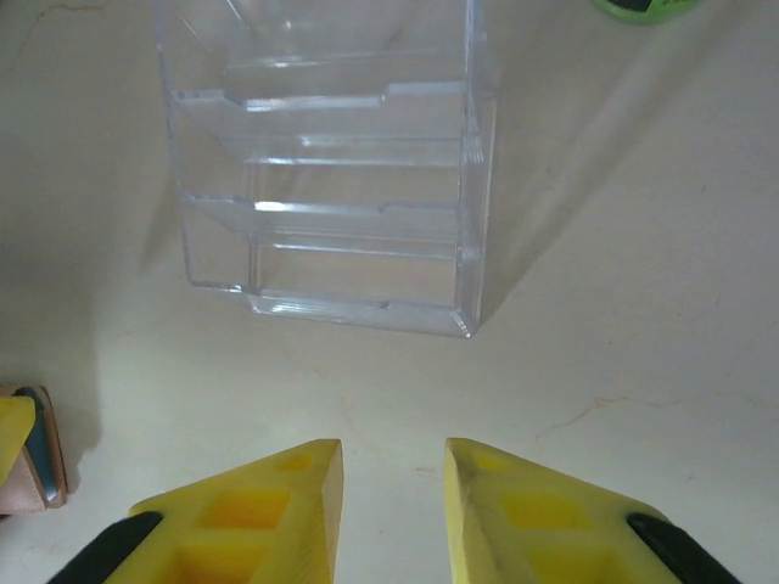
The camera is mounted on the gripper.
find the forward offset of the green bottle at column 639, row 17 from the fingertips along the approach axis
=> 117 mm
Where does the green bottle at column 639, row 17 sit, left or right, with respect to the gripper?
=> right
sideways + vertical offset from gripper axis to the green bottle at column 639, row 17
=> right by 83 mm; up by 83 mm
